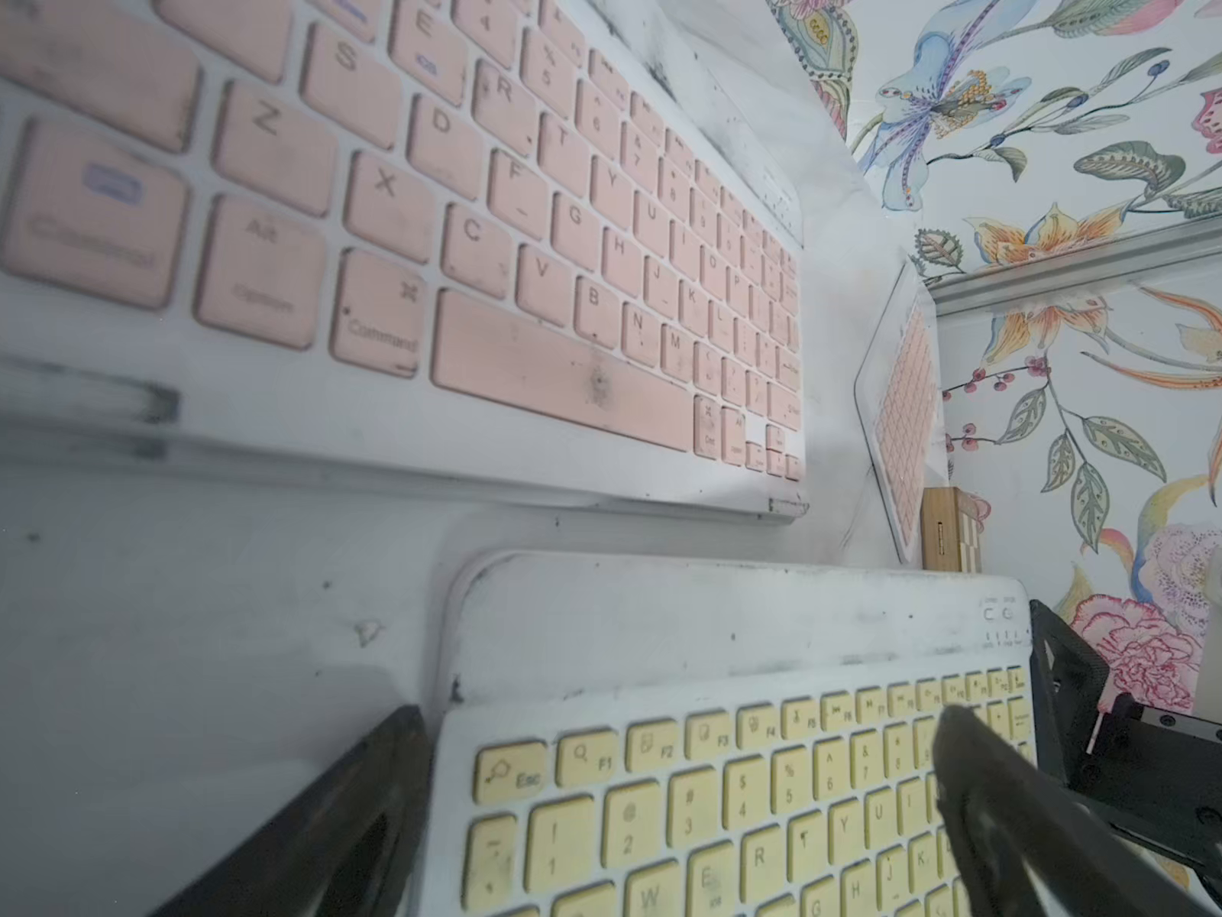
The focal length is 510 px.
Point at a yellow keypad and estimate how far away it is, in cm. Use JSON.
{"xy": [511, 769], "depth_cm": 10.1}
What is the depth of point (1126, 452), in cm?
55.8
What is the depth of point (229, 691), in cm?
7.6
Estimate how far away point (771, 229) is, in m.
0.219
